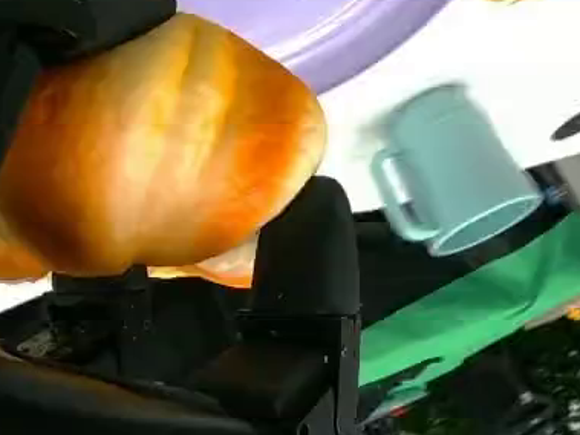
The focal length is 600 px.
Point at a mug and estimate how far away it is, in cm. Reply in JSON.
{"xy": [470, 193], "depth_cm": 37.0}
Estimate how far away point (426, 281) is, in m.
0.935
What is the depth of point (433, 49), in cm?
35.4
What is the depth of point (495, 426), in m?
2.118
